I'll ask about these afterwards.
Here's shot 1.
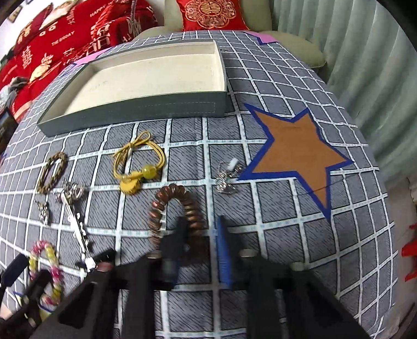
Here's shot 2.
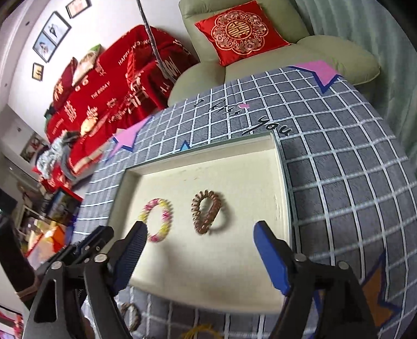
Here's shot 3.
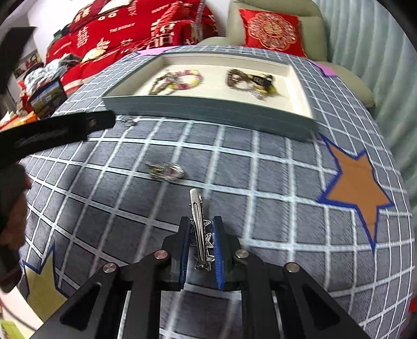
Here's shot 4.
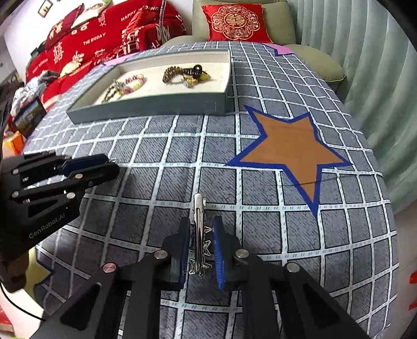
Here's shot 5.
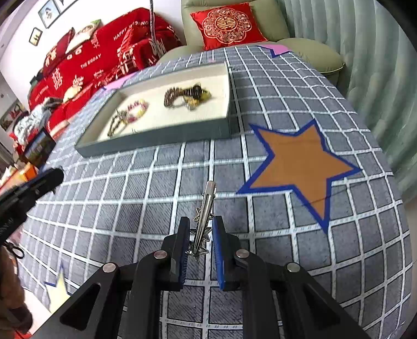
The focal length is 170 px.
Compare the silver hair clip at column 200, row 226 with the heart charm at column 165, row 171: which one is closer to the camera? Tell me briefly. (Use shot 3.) The silver hair clip.
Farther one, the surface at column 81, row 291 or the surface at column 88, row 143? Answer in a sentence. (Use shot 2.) The surface at column 88, row 143 is the more distant one.
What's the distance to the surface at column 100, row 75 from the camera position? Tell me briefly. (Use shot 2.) Maybe 122.7 centimeters.
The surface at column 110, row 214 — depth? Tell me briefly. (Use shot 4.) Somewhere near 14.2 centimeters.
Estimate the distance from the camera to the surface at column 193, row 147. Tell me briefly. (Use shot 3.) Roughly 17.4 centimeters from the viewpoint.
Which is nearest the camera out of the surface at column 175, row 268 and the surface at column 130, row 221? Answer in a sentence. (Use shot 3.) The surface at column 175, row 268 is nearer.
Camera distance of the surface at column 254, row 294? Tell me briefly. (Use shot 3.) Looks like 5.0 centimeters.
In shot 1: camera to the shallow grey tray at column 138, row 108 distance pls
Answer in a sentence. It's 16.7 centimeters away.
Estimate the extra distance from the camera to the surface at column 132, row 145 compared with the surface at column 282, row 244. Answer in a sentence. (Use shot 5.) That's about 10.8 centimeters.
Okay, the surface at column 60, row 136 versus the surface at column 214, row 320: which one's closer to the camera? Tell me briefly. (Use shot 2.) Should be the surface at column 214, row 320.
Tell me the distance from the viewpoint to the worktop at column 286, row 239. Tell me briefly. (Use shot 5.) About 13.1 centimeters.
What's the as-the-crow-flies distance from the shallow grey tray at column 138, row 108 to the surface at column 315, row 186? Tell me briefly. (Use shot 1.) About 20.3 centimeters, straight-line.
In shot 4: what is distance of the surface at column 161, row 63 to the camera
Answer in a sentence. It's 33.5 centimeters away.
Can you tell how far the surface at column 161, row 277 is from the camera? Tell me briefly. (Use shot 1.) 6.0 centimeters from the camera.
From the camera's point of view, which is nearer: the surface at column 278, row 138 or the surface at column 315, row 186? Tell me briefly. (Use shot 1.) The surface at column 315, row 186, it seems.
